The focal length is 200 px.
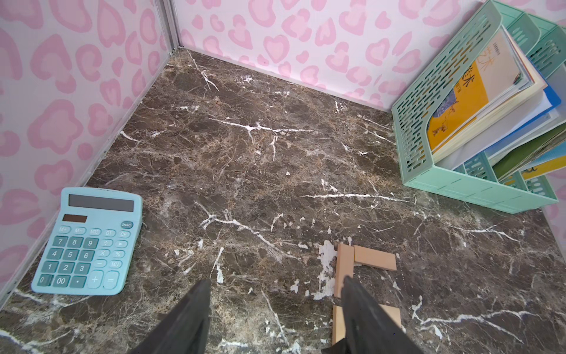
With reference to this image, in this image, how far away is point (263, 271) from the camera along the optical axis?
0.354m

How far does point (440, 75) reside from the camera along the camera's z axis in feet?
1.477

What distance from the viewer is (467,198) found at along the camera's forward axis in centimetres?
49.6

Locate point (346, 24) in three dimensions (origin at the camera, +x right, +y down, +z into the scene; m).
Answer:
(0.165, -0.336, 0.466)

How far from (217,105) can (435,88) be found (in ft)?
1.694

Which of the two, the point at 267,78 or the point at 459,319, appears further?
the point at 267,78

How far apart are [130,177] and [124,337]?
243 millimetres

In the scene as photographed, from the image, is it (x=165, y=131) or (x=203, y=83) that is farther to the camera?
(x=203, y=83)

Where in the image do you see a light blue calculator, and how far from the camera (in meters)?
[87,242], 0.300 meters

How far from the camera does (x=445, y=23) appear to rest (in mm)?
437

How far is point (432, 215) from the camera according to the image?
472 mm

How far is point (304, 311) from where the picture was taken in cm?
33.9

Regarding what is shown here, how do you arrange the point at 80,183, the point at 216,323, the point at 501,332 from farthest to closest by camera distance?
1. the point at 501,332
2. the point at 80,183
3. the point at 216,323

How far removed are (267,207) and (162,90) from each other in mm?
369

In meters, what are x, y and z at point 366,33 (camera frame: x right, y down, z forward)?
(0.216, -0.321, 0.475)

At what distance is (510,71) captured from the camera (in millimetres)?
309

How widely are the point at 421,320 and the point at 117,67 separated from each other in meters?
0.759

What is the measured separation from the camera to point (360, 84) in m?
0.580
